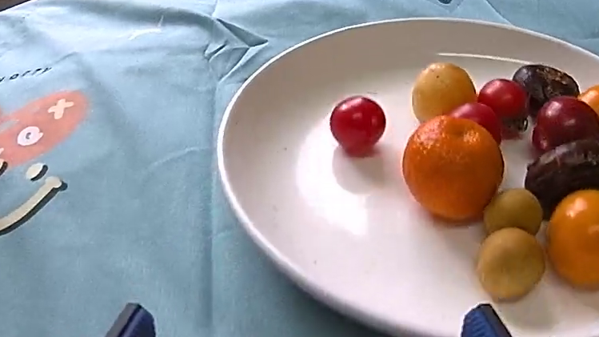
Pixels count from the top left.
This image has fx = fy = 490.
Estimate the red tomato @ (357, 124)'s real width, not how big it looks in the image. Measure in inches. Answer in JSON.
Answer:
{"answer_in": 1.1}
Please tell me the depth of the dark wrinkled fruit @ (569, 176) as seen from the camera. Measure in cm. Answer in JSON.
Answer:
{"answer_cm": 18.5}
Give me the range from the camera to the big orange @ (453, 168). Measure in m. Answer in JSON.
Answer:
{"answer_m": 0.197}
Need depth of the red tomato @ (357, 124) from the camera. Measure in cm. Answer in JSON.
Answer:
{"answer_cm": 24.7}
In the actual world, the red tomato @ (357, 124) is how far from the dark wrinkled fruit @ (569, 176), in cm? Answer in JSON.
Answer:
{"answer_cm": 10.8}
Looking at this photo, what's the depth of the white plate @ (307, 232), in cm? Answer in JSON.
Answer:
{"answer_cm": 21.1}
